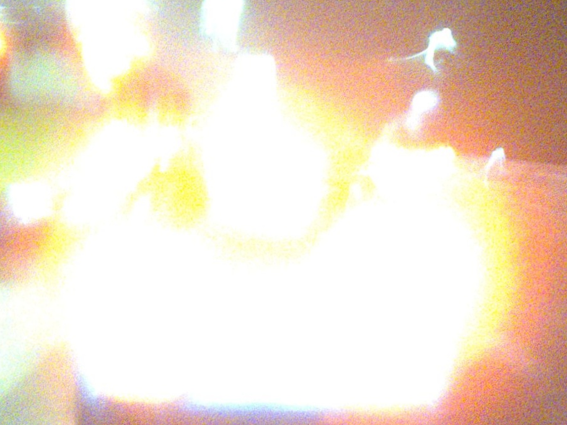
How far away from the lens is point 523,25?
1568 inches

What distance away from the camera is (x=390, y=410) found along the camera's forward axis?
8975 millimetres

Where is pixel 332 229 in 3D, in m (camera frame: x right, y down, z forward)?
(0.21, 0.07, 9.13)

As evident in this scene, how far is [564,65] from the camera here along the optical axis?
3971cm

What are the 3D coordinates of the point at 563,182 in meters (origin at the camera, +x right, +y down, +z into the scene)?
(5.27, -0.56, 39.92)

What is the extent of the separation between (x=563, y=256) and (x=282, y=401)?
31347 millimetres

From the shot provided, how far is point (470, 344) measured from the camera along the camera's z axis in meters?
9.50

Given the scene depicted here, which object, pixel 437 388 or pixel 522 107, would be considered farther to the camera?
pixel 522 107

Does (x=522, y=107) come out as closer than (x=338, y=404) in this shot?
No

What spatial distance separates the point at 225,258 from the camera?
29.6ft

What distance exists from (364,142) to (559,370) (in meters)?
5.61

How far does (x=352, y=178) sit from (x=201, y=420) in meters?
1.27

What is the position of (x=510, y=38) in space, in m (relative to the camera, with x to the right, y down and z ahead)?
(4.26, -3.24, 39.79)

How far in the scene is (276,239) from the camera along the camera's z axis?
913 cm

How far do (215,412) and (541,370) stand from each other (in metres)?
5.91

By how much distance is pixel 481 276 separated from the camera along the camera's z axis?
9.11 metres

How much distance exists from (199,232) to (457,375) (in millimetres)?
1267

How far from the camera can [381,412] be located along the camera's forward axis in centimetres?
896

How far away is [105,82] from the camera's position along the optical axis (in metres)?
27.5

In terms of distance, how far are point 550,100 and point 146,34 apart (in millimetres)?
13942
